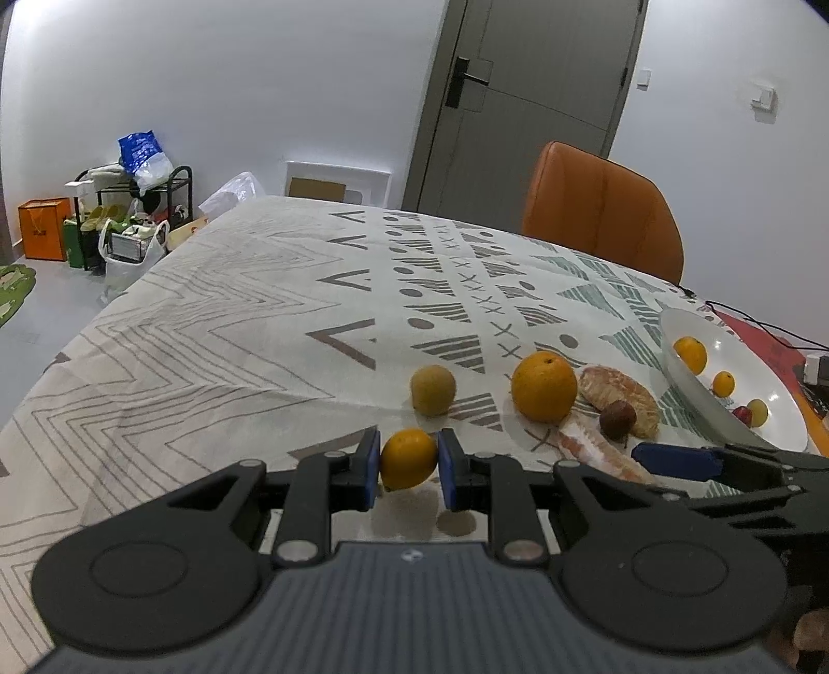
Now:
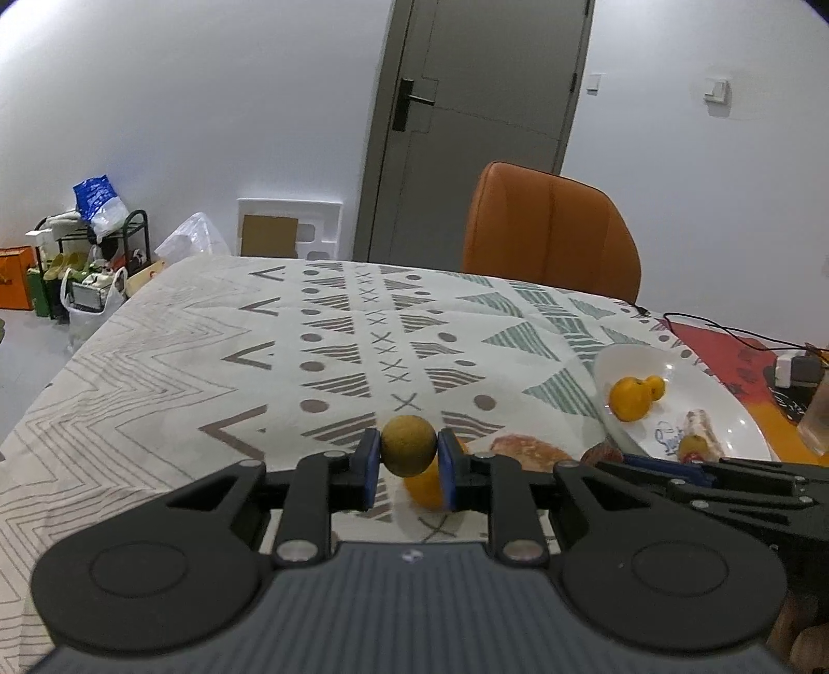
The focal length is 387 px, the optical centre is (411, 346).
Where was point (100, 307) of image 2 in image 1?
[139, 258]
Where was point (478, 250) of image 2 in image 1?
[535, 220]
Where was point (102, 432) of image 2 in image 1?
[193, 335]
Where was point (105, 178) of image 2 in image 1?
[151, 133]
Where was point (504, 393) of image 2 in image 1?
[583, 336]
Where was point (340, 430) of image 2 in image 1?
[448, 346]
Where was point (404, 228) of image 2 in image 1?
[451, 203]
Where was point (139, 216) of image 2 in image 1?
[184, 172]
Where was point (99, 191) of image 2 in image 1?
[145, 145]
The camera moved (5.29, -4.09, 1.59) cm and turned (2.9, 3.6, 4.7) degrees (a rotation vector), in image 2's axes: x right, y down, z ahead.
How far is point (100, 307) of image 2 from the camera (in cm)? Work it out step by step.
Same point in image 1: (139, 258)
Lens distortion: too large to triangulate
Estimated depth ≈ 115.2 cm
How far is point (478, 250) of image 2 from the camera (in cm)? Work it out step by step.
Same point in image 1: (535, 220)
Lens distortion: too large to triangulate
Estimated depth ≈ 66.7 cm
